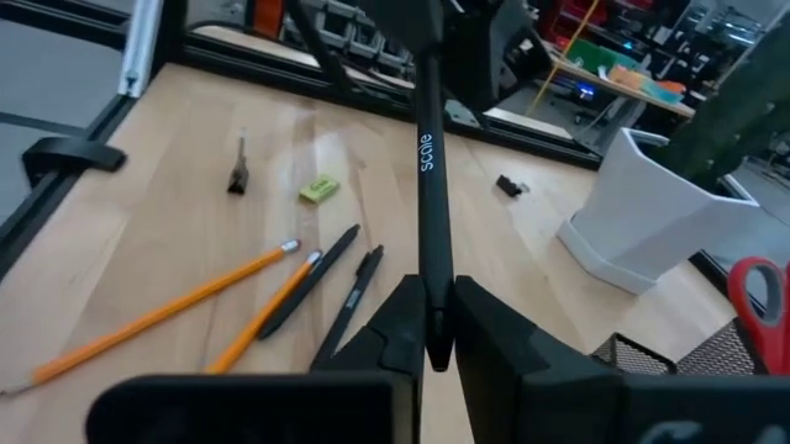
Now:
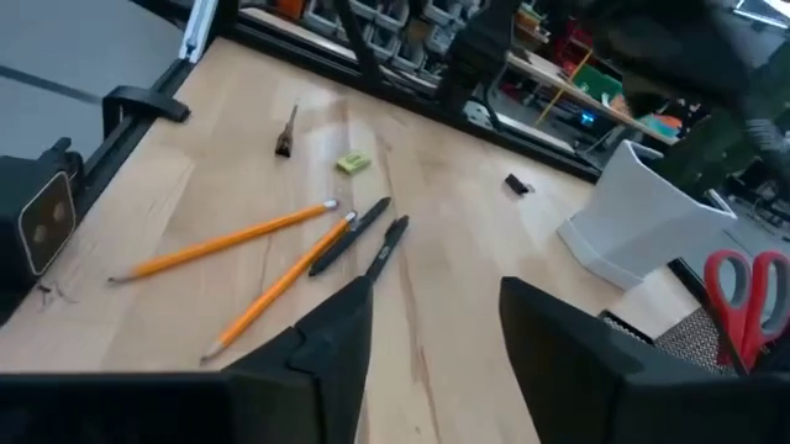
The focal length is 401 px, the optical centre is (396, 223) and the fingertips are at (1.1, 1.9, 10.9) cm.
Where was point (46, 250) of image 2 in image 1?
out of view
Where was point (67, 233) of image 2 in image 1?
out of view
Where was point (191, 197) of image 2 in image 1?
[120, 262]
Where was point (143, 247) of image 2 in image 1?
[56, 336]
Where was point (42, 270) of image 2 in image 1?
out of view
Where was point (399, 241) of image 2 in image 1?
[371, 279]
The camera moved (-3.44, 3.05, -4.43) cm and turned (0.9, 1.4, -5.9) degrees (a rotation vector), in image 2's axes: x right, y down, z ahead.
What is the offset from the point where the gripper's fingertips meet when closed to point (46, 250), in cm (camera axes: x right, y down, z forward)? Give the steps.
In image 1: out of view, so can't triangulate
Estimated depth ≈ 20.3 cm
Right of the camera ≈ -18.0 cm
Down from the camera ≈ 1.4 cm
From the fingertips = (right, down, depth) - fingertips = (-18.0, 1.4, 20.3) - (1.1, 1.9, 10.9) = (-19.1, -0.5, 9.4) cm
Between the fingers? no
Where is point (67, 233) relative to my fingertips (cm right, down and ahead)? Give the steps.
In image 1: out of view, so can't triangulate
Estimated depth ≈ 22.0 cm
Right of the camera ≈ -18.4 cm
Down from the camera ≈ 0.6 cm
From the fingertips = (right, down, depth) - fingertips = (-18.4, 0.6, 22.0) - (1.1, 1.9, 10.9) = (-19.5, -1.3, 11.1) cm
Between the fingers? no
